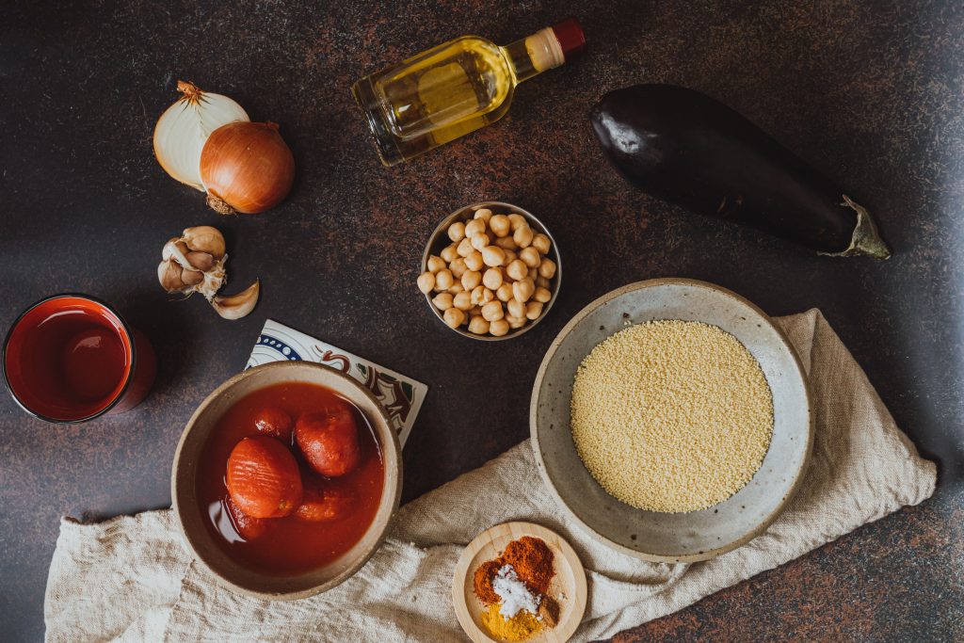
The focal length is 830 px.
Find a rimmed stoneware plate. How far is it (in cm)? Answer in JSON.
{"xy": [691, 523], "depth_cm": 60.4}
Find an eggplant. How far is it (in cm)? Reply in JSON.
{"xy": [727, 168], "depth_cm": 57.8}
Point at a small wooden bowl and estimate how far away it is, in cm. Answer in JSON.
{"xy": [198, 512], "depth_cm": 56.6}
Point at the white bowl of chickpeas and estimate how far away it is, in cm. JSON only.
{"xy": [490, 271], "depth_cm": 58.0}
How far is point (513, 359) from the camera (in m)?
0.628
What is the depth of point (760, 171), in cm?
58.1
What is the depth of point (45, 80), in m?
0.645
